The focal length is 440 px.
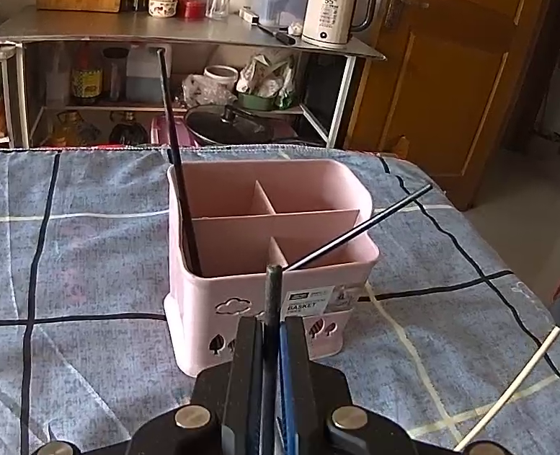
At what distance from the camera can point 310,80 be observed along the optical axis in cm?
167.3

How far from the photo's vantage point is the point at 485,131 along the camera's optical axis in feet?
5.975

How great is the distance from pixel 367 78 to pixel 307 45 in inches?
13.27

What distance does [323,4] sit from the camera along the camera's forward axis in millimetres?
1200

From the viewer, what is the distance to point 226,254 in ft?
1.063

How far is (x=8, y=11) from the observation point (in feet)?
4.101

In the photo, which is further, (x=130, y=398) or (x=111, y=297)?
(x=111, y=297)

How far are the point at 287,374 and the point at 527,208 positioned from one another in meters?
2.675

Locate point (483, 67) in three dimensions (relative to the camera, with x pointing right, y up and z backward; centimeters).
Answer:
(83.8, 65.1, -160.2)

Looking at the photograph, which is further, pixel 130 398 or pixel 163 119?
pixel 163 119

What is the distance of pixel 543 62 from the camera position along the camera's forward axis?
271.2 cm

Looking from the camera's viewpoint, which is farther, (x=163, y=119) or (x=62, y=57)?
(x=163, y=119)

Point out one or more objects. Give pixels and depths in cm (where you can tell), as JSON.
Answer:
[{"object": "pink divided basket", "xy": [225, 292], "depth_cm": 29.0}, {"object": "white chopstick", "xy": [517, 381]}]

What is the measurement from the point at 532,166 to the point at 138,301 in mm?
3264

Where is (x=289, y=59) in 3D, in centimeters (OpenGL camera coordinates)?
(3.6, 61.7, -155.2)

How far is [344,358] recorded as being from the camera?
37.8cm

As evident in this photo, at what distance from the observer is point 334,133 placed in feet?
4.823

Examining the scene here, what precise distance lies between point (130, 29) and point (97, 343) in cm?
108.7
